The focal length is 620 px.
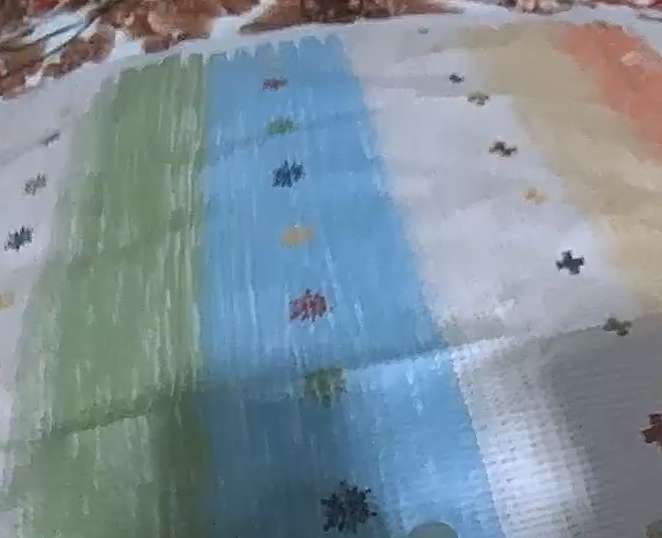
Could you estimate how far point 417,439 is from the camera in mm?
249

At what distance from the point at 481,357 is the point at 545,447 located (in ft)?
0.176

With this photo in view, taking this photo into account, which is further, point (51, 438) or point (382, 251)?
point (382, 251)

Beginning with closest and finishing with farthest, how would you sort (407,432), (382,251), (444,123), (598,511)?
(598,511)
(407,432)
(382,251)
(444,123)

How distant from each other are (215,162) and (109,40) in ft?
1.044

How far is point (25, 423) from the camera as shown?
0.277 m

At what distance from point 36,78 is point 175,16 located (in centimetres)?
16.1

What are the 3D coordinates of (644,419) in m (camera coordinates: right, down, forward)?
(0.138, 0.062, 0.241)

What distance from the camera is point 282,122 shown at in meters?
0.445

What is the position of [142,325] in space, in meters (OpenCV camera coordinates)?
(-0.100, 0.026, 0.316)

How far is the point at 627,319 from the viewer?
0.927ft

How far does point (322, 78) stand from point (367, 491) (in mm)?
356

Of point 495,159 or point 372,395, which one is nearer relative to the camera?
point 372,395

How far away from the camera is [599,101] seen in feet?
1.480

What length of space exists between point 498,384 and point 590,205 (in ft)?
0.501

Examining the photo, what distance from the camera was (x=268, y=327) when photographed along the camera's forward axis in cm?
30.5

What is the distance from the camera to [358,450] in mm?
249

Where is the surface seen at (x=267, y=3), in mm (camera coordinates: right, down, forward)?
(-77, -295, 634)

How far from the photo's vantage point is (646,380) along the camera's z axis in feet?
0.837

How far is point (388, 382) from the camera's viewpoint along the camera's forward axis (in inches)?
10.67

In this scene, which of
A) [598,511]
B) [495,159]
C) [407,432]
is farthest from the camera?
[495,159]

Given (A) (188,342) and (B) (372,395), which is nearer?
(B) (372,395)

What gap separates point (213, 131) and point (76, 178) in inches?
4.16
